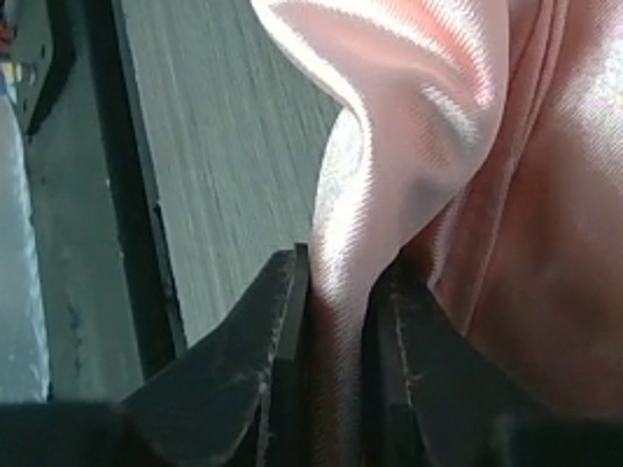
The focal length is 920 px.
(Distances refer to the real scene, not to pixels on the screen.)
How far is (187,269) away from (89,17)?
0.454 feet

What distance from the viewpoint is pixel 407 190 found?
11.5 centimetres

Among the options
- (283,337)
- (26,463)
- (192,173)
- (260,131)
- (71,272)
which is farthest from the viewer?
(71,272)

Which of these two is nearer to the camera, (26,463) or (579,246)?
(26,463)

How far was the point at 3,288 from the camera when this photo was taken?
0.49 m

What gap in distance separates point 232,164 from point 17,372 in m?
0.27

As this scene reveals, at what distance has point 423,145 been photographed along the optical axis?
0.374ft

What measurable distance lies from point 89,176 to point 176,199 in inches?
3.39

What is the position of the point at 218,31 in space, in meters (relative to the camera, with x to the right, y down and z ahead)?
(-0.024, -0.053, 0.236)

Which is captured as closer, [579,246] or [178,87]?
[579,246]

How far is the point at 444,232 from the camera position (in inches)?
5.04

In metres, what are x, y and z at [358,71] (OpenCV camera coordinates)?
(0.006, -0.021, 0.116)

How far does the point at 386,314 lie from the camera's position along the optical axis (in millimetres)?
117

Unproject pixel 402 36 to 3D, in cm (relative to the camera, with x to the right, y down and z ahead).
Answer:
(1.2, -2.5, 11.6)

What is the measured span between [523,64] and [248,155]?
0.366 feet

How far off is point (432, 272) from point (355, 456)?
0.097ft

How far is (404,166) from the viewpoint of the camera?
0.11m

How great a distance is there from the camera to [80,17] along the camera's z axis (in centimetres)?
35.2

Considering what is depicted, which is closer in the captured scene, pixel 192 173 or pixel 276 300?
pixel 276 300

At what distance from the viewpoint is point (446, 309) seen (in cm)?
13.6

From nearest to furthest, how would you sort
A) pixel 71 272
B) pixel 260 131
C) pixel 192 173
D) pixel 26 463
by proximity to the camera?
pixel 26 463, pixel 260 131, pixel 192 173, pixel 71 272

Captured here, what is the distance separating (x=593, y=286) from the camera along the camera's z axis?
11.6 centimetres

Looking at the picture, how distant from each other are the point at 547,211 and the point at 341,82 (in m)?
0.03
